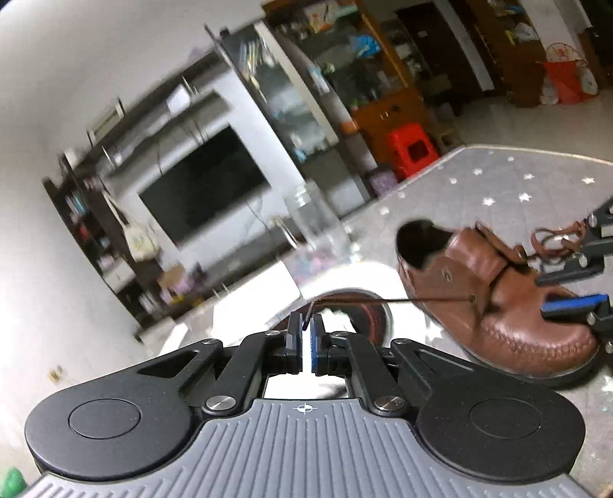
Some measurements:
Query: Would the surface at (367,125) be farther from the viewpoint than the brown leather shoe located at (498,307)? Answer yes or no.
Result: Yes.
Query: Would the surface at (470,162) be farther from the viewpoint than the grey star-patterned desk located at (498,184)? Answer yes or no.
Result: Yes.
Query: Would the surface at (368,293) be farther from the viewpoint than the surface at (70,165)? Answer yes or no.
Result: No.
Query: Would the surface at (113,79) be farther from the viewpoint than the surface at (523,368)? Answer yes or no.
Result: Yes.
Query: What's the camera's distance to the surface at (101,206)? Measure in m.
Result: Looks like 1.999 m.
